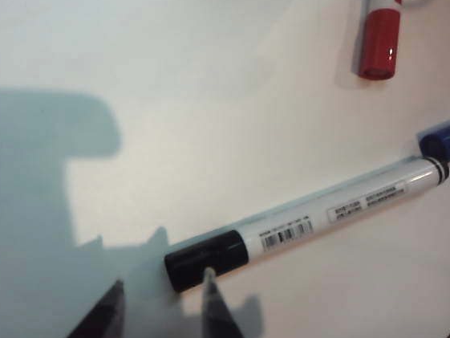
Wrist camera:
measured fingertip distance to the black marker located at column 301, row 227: 3.0 in
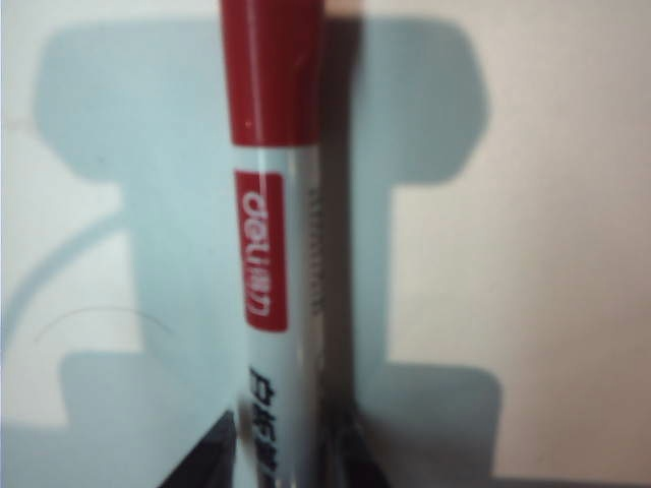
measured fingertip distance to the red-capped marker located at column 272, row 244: 1.8 in
